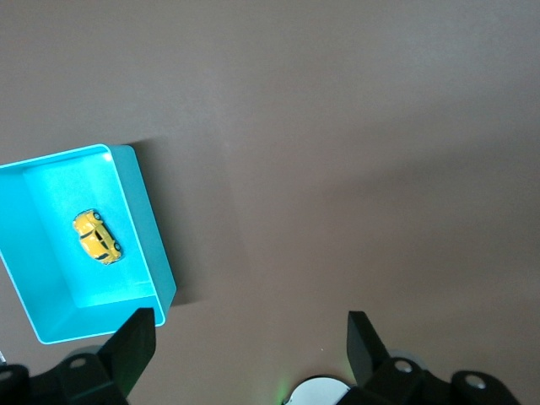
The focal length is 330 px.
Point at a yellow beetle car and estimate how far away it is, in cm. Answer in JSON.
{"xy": [102, 248], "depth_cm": 61.1}
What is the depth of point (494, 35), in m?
0.530
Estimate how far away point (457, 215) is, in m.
0.606
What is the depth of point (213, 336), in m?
0.687
